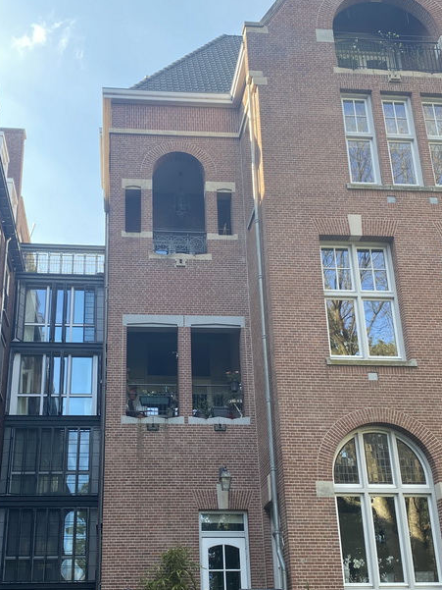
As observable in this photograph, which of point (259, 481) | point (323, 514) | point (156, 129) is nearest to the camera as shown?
point (323, 514)

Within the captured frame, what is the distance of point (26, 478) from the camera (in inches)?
982

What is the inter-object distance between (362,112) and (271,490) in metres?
9.05

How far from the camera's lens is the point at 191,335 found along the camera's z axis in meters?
19.8

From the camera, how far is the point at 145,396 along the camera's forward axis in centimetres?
1856

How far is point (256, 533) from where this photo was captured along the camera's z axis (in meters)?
17.0

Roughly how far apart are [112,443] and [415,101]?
10519mm

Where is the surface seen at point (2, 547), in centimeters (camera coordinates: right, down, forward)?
(-677, 780, 2375)

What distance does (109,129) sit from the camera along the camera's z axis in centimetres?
2115

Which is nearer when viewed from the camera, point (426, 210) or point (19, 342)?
point (426, 210)

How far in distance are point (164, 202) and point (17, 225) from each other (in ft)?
37.8

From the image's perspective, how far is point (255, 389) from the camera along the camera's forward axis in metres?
18.3

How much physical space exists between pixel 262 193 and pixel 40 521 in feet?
43.0

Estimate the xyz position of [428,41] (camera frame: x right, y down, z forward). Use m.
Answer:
(5.03, -6.12, 20.06)

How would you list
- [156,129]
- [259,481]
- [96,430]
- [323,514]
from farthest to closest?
[96,430] → [156,129] → [259,481] → [323,514]

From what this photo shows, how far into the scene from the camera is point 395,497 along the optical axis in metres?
15.0

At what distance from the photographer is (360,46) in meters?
19.6

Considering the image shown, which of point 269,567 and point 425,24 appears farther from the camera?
point 425,24

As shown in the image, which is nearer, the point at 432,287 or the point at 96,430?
the point at 432,287

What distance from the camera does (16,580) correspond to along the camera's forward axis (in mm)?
23413

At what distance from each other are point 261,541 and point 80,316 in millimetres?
13695

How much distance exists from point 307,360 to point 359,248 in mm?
3044

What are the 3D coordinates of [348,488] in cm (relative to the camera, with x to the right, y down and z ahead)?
(240, 365, 1493)
